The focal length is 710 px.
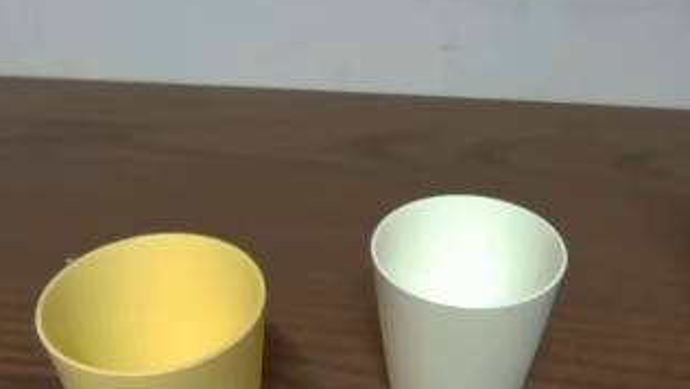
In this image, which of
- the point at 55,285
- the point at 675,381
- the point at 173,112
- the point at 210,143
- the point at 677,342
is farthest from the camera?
the point at 173,112

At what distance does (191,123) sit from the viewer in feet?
1.84

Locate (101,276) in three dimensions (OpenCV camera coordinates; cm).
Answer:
(-9.1, 3.1, 27.6)

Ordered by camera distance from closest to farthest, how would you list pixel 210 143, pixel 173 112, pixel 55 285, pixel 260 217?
pixel 55 285 < pixel 260 217 < pixel 210 143 < pixel 173 112

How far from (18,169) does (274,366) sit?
0.865ft

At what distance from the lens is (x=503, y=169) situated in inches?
19.60

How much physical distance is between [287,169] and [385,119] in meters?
0.11

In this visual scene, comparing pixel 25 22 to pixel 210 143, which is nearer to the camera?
pixel 210 143

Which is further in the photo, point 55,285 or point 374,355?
point 374,355

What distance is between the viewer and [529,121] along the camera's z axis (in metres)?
0.56

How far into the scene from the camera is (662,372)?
328 mm

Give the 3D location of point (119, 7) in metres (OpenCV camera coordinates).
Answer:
(-0.178, -0.148, 0.592)

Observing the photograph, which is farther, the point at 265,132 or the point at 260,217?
the point at 265,132

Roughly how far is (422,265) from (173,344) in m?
0.11

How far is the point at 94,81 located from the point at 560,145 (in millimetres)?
390

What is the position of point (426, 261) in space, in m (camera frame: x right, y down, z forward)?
(0.036, 0.029, 0.309)

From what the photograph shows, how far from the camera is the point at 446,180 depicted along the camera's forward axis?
48.7cm

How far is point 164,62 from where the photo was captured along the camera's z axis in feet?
2.01

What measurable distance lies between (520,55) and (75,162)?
346 millimetres

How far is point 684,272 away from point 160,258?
29.3 centimetres

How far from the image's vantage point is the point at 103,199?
1.532ft

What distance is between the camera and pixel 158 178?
0.49m

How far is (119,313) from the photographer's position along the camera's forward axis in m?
0.28
